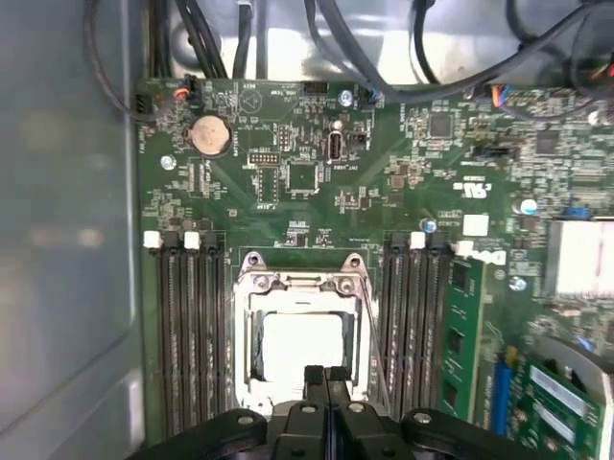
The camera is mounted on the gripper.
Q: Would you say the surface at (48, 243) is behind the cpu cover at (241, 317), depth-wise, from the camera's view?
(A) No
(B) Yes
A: (A)
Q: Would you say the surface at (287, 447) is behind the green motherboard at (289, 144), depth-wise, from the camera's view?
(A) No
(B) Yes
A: (A)
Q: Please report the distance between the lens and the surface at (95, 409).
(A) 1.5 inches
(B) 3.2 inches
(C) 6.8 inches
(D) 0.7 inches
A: (C)
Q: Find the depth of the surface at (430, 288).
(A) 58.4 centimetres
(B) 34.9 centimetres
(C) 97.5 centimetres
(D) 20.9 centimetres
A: (D)
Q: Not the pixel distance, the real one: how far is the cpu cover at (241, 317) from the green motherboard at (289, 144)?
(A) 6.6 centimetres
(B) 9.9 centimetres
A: (B)
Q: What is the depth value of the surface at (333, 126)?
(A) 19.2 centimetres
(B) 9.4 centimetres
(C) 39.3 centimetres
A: (A)
